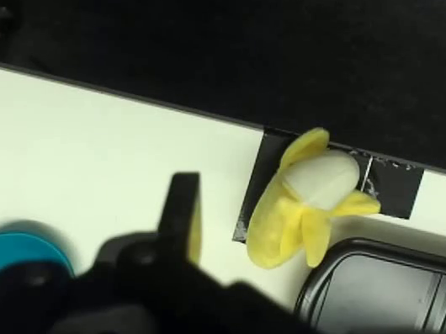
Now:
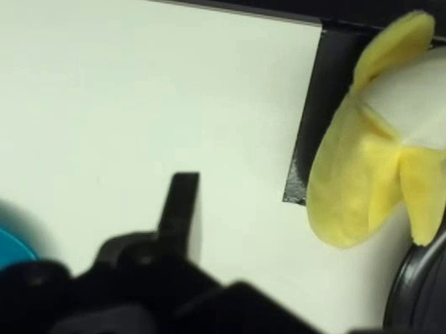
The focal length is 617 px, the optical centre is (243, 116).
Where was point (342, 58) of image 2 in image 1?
[275, 152]
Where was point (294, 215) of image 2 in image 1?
[239, 249]
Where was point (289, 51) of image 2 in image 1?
[242, 145]
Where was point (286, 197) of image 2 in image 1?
[234, 237]
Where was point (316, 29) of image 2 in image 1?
[260, 132]
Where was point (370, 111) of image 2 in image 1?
[286, 184]
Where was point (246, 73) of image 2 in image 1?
[216, 156]
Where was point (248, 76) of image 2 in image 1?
[217, 158]
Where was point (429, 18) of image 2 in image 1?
[326, 132]
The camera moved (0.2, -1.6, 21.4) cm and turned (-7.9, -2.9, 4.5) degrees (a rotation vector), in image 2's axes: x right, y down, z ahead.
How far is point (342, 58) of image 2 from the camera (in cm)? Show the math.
In image 1: (275, 152)
Lens distortion: small
Without the rotation = (275, 152) rotated by (7.9, 2.9, -4.5) degrees = (306, 63)
Parallax in x = 306 - 342 = -36 px
Pixels from centre = 306 - 243 = 63 px
Depth = (focal length * move right - pixels from centre * move ahead) / parallax = (617 * 0.2 - 63 * 21.4) / (-36) = (123.4 - 1348.2) / (-36) = -1224.8 / (-36) = 34.0 cm
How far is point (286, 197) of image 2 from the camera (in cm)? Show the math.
In image 1: (234, 237)
Lens distortion: small
Without the rotation = (234, 237) rotated by (7.9, 2.9, -4.5) degrees = (271, 150)
Parallax in y = 150 - 197 = -47 px
Pixels from centre = 150 - 116 = 34 px
Depth = (focal length * move down - pixels from centre * move ahead) / parallax = (617 * (-1.6) - 34 * 21.4) / (-47) = (-987.2 - 727.6) / (-47) = -1714.8 / (-47) = 36.5 cm
